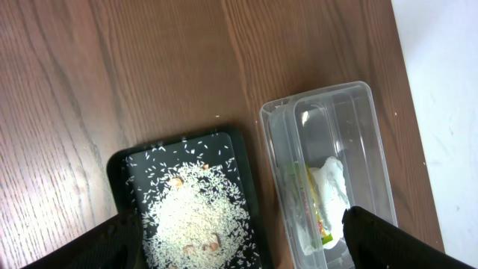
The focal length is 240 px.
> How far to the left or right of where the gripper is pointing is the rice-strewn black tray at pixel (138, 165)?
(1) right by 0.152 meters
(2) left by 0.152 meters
2
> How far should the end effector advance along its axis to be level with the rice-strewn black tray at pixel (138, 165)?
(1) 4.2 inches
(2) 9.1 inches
2
